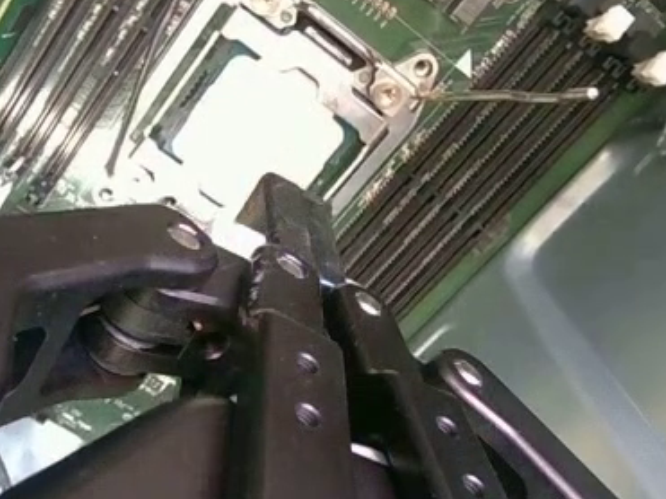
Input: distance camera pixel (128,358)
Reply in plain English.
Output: The z-distance from the camera to pixel (128,358) is 10.4 cm.
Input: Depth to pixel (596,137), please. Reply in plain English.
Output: Looking through the camera, pixel (596,137) is about 24.2 cm away.
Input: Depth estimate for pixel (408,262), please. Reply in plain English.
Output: The camera is separated from pixel (408,262) by 25.4 cm.
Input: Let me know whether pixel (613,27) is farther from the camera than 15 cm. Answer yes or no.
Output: yes
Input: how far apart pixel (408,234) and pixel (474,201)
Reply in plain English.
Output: Taking depth into account, pixel (408,234) and pixel (474,201) are 2.4 cm apart.
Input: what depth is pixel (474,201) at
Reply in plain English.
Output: Relative to the camera, pixel (474,201) sits at a depth of 24.4 cm.
